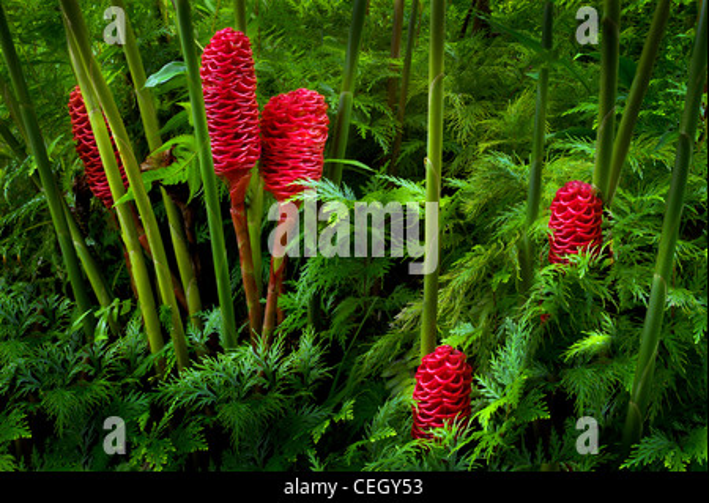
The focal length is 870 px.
distance from camera to the thin green stalk located at (123,207): 108 cm.
